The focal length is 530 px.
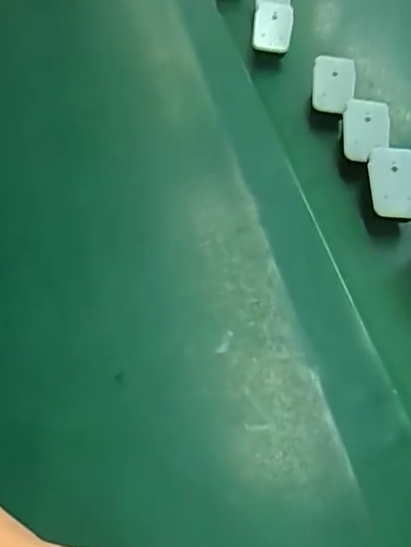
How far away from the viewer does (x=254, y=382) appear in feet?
1.208

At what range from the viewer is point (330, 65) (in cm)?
53.7

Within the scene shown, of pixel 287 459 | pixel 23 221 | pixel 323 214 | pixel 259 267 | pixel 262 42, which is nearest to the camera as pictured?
pixel 287 459

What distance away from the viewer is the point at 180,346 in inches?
15.26

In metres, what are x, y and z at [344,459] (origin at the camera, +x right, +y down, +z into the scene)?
(0.091, 0.121, 0.339)

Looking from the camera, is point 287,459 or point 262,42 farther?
point 262,42

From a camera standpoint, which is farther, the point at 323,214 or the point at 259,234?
the point at 323,214

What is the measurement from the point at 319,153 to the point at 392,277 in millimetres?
150

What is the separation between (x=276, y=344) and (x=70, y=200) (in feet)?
3.281

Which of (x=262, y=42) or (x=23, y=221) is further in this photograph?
(x=23, y=221)

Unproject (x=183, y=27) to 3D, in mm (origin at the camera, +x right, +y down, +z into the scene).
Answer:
(-31, -342, 765)

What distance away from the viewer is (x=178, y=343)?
389mm

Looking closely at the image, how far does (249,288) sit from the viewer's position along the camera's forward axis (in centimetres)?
41.8

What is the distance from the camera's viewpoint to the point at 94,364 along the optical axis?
1.232 feet

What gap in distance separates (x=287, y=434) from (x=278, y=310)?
9.7 centimetres

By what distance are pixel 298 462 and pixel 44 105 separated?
0.916 meters

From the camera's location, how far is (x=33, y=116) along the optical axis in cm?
107.2

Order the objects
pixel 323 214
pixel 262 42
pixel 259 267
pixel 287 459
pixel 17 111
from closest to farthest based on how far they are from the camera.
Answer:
pixel 287 459 → pixel 259 267 → pixel 323 214 → pixel 262 42 → pixel 17 111

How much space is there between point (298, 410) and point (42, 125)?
0.907 metres

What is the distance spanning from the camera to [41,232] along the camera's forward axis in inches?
51.97

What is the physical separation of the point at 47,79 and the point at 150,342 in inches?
29.24

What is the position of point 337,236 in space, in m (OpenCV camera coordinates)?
(0.121, -0.033, 0.493)

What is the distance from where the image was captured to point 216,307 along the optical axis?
1.330ft
